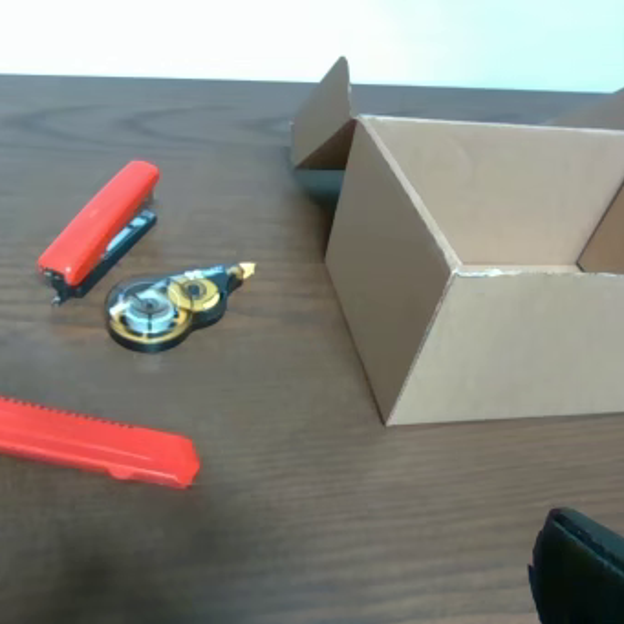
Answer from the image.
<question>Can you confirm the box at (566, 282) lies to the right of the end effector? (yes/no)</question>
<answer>yes</answer>
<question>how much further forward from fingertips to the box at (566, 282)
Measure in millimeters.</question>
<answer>about 152 mm</answer>
